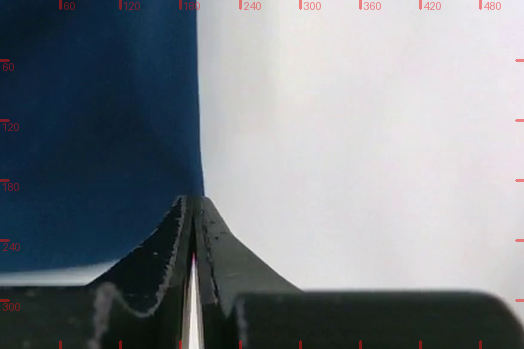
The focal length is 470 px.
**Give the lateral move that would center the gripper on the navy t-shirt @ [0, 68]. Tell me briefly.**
51 mm to the left or so.

